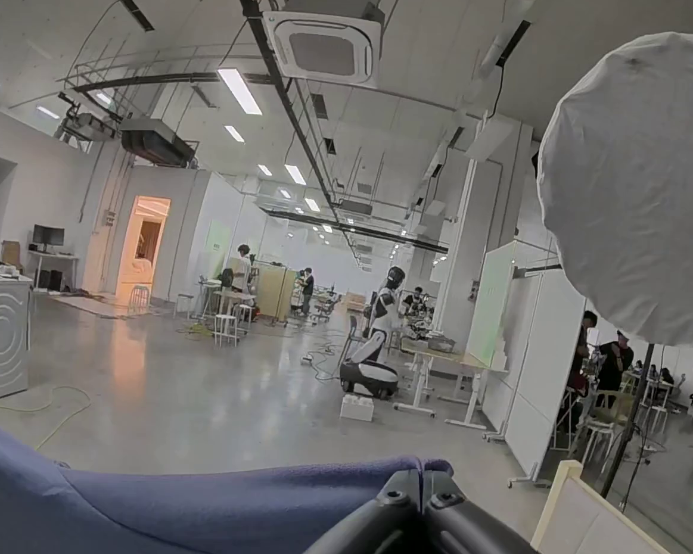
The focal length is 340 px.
How far is pixel (292, 222) from where the picture was taken (m)? Number only.
Answer:
7.50
What's the camera's distance to pixel (338, 184) (m)? Number only.
Answer:
8.14
Seen from the camera, which is farther off, pixel (325, 70) or pixel (226, 75)?
Answer:
pixel (226, 75)
Report the depth value at pixel (329, 397). (Unit: m) Number only.
Answer:
3.68
Seen from the camera, which is farther off, pixel (584, 161) or pixel (253, 165)?
Answer:
pixel (253, 165)
